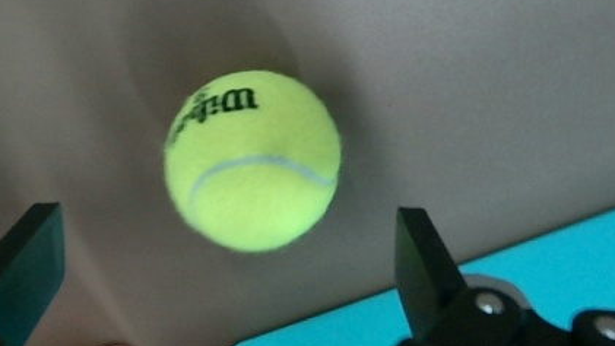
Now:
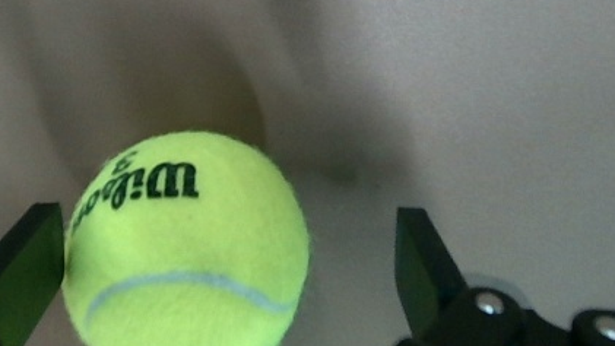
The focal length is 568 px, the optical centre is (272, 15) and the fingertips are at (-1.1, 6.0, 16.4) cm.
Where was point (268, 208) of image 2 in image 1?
[307, 113]
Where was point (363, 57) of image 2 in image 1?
[367, 6]
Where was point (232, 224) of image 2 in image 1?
[283, 124]
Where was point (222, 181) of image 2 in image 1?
[273, 98]
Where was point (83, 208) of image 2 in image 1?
[177, 128]
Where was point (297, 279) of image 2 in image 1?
[334, 163]
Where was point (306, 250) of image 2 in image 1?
[338, 144]
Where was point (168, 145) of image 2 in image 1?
[231, 79]
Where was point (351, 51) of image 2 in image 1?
[357, 3]
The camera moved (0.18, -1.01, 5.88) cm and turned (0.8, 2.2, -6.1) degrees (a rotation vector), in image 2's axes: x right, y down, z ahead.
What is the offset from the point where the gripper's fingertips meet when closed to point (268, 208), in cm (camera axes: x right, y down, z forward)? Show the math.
Same point in image 1: (307, 113)
Lens distortion: small
Without the rotation = (307, 113) rotated by (-0.8, -2.2, 6.1) degrees = (274, 123)
Shift in y = 123 − 208 = -85 px
Pixels from centre = 123 − 15 = 108 px
Depth = (focal length × move down − pixels from centre × move ahead) / shift = (568 × (-1.01) − 108 × 5.88) / (-85) = (-573.68 − 635.04) / (-85) = -1208.72 / (-85) = 14.2 cm
Right of the camera = (x − centre x) × depth / focal length = (268 − 272) × 14.2 / 568 = -0.1 cm
Down from the camera = (y − centre y) × depth / focal length = (208 − 15) × 14.2 / 568 = 4.8 cm
Offset = (right, down, depth) − fingertips = (-0.1, 4.8, 14.2) − (-1.1, 6.0, 16.4) = (1.0, -1.2, -2.2) cm
Between the fingers? maybe
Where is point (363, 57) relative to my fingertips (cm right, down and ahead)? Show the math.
Same point in image 1: (367, 6)
Lens distortion: small
Without the rotation = (367, 6) rotated by (-0.8, -2.2, 6.1) degrees = (345, 23)
Shift in y = 23 − 57 = -34 px
Pixels from centre = 23 − 15 = 8 px
Depth = (focal length × move down − pixels from centre × move ahead) / shift = (568 × (-1.01) − 8 × 5.88) / (-34) = (-573.68 − 47.04) / (-34) = -620.72 / (-34) = 18.3 cm
Right of the camera = (x − centre x) × depth / focal length = (363 − 272) × 18.3 / 568 = 2.9 cm
Down from the camera = (y − centre y) × depth / focal length = (57 − 15) × 18.3 / 568 = 1.4 cm
Offset = (right, down, depth) − fingertips = (2.9, 1.4, 18.3) − (-1.1, 6.0, 16.4) = (4.0, -4.6, 1.9) cm
Between the fingers? no
